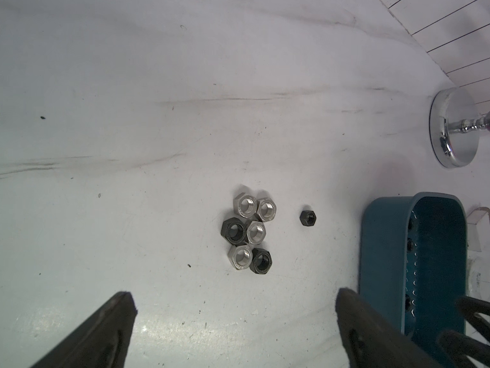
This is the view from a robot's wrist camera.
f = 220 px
In the gripper's forward direction, the gap from the tips to the black nut at (233, 228) measures 12 cm.
In the gripper's forward direction, the gap from the tips to the shiny hexagonal nut at (244, 203) measures 14 cm.
From the hand's current position, the shiny hexagonal nut at (244, 203) is to the right.
